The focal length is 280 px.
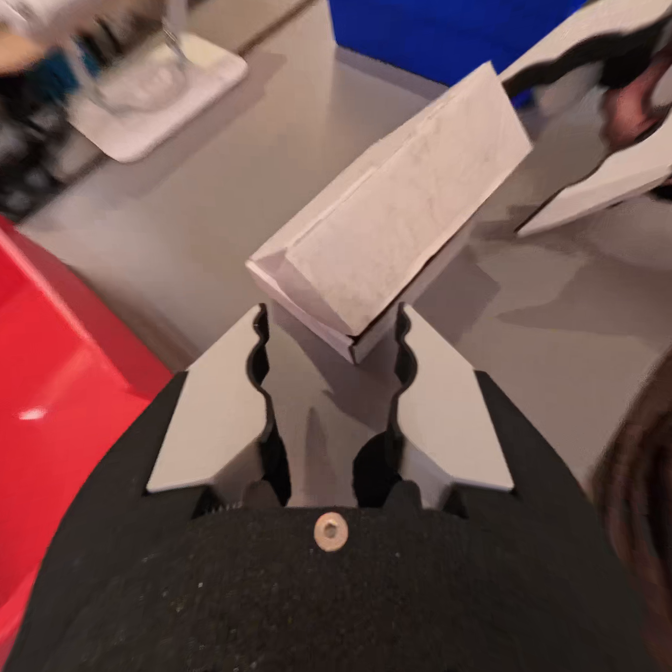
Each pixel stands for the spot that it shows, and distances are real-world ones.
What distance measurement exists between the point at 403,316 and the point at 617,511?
0.244m

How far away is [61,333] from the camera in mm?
274

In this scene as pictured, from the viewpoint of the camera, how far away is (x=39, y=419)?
246mm

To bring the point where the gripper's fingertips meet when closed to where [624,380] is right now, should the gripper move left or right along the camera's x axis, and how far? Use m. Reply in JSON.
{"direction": "right", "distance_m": 0.202}

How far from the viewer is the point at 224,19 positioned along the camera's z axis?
44.1cm

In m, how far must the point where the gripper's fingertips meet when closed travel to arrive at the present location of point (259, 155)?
0.276

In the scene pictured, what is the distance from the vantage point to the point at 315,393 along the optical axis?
0.735 feet

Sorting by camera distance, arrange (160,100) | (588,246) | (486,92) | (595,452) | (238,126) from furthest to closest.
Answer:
(160,100) > (238,126) > (588,246) > (595,452) > (486,92)

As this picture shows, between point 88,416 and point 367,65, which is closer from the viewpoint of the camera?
point 88,416

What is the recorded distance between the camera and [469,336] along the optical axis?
22.3cm

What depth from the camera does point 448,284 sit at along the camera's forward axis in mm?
241

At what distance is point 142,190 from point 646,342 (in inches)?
19.79

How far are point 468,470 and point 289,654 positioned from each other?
0.151ft

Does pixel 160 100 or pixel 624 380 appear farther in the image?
pixel 160 100

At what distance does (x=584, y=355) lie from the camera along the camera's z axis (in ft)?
0.677

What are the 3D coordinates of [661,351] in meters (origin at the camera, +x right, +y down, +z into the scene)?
(0.231, 0.011, 0.200)

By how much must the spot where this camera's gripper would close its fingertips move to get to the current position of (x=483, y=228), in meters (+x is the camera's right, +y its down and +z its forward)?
(0.133, -0.083, 0.103)

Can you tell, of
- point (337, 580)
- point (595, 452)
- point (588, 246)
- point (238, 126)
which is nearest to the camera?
point (337, 580)

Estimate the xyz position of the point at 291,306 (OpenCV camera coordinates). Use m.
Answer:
(-0.036, -0.024, 0.225)

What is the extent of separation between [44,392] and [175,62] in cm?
46.6

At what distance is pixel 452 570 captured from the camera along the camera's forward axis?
45mm

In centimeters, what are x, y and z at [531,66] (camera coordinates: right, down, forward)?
(11.7, -16.1, 16.9)

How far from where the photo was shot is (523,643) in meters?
0.038

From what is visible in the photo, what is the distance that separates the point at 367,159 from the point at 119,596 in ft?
0.664

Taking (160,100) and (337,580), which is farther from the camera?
(160,100)

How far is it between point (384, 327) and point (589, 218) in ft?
0.675

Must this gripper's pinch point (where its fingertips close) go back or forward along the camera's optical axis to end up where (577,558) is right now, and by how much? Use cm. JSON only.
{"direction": "back", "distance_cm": 10.3}
